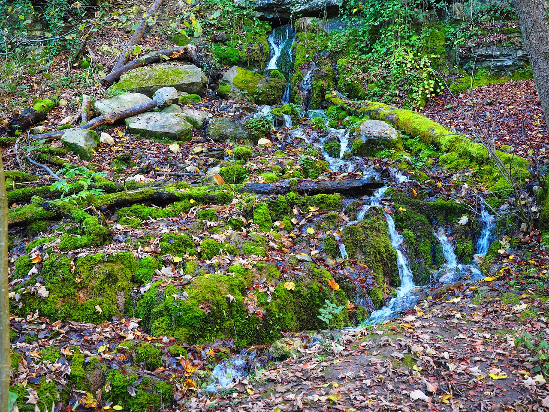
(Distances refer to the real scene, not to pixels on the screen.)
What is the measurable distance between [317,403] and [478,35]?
13.9 meters

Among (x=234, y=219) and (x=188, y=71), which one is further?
(x=188, y=71)

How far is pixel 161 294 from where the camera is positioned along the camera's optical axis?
434 centimetres

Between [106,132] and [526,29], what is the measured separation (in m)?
9.10

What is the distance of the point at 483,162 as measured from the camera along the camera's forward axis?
25.2ft

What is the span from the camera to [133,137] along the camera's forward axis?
905 cm

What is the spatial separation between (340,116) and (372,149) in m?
2.68

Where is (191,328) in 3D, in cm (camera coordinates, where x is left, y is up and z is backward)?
(101, -148, -418)

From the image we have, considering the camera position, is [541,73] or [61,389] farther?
[541,73]

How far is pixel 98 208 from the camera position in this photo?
5633mm

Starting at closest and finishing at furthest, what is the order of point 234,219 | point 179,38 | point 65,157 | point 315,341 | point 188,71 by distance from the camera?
1. point 315,341
2. point 234,219
3. point 65,157
4. point 188,71
5. point 179,38

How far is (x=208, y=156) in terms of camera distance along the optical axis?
8.62 metres

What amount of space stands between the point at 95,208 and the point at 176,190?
1.37m

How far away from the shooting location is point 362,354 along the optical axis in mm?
3918

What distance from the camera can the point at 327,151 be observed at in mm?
9234

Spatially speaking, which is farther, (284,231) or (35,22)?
(35,22)

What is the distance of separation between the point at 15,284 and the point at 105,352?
1.52 meters

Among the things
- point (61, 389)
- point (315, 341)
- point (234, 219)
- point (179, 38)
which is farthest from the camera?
point (179, 38)

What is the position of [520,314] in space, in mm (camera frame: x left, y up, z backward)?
(-3125, -1384, -4391)

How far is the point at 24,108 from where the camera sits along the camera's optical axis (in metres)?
9.03

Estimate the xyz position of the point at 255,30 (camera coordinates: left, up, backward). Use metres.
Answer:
(0.82, 7.53, -14.79)

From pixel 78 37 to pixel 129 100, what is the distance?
385 cm

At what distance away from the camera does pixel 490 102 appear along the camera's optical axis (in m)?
10.7
